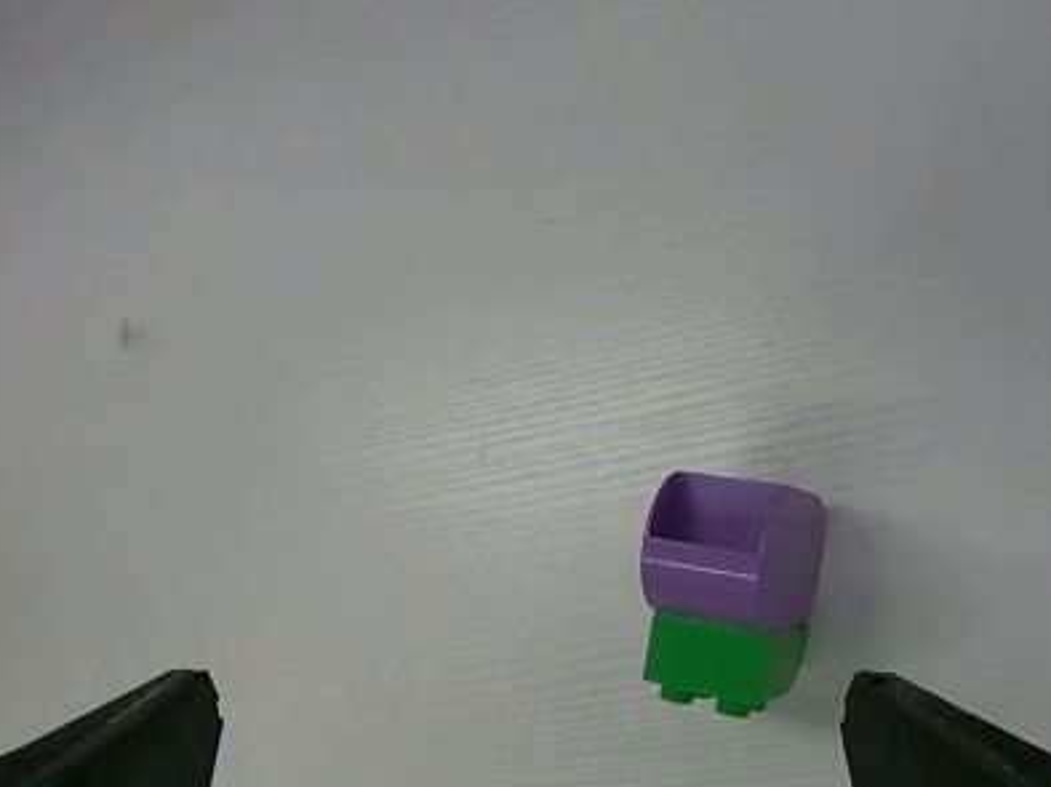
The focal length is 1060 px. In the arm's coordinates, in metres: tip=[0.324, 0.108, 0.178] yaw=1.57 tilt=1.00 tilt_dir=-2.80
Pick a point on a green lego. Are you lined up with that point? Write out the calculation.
Green lego: pixel (742, 670)
Spot straight below the gripper: (785, 654)
Offset right in the image ≈ -0.009 m
Offset up in the image ≈ -0.004 m
Image right, in the arm's axes = (cos(yaw), sin(yaw)) = (cos(1.57), sin(1.57)) = (0.001, 1.000)
Image up, in the arm's axes = (-sin(yaw), cos(yaw)) = (-1.000, 0.001)
Move = offset right * image right + offset up * image up = -0.009 * (0.001, 1.000) + (-0.004) * (-1.000, 0.001) = (0.004, -0.009) m
Goal = tip + move = (0.324, 0.108) + (0.004, -0.009) = (0.328, 0.099) m
Length of the move = sqrt(0.004^2 + (-0.009)^2) = 0.010 m
Lined up (within 0.02 m)? 0.010 < 0.02, so yes
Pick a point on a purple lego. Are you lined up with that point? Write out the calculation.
Purple lego: pixel (732, 553)
Spot straight below the gripper: (785, 654)
Offset right in the image ≈ -0.006 m
Offset up in the image ≈ 0.026 m
Image right, in the arm's axes = (cos(yaw), sin(yaw)) = (cos(1.57), sin(1.57)) = (0.001, 1.000)
Image up, in the arm's axes = (-sin(yaw), cos(yaw)) = (-1.000, 0.001)
Move = offset right * image right + offset up * image up = -0.006 * (0.001, 1.000) + 0.026 * (-1.000, 0.001) = (-0.026, -0.006) m
Goal = tip + move = (0.324, 0.108) + (-0.026, -0.006) = (0.298, 0.102) m
Length of the move = sqrt((-0.026)^2 + (-0.006)^2) = 0.027 m
Lined up (within 0.02 m)? 0.027 >= 0.02, so no
